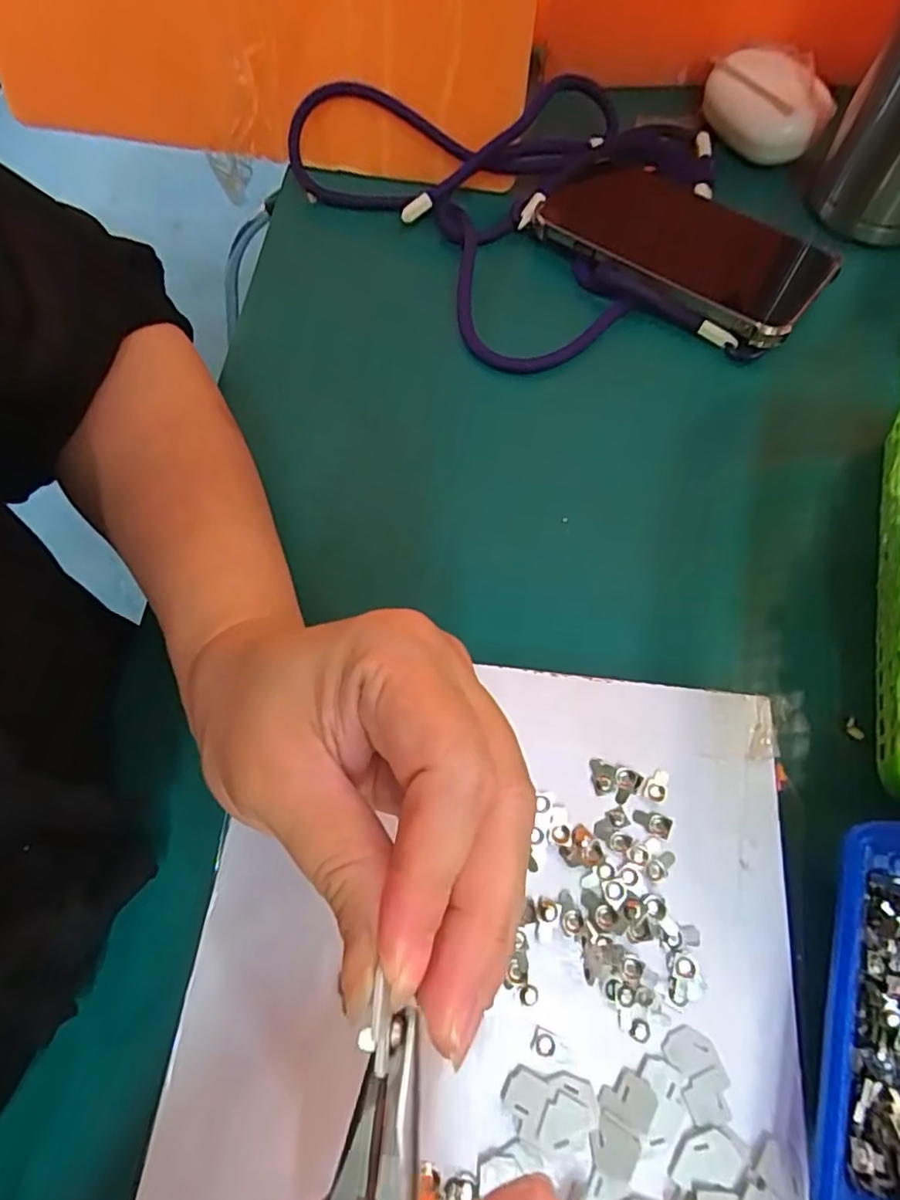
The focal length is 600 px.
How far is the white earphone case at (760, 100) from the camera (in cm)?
38.8
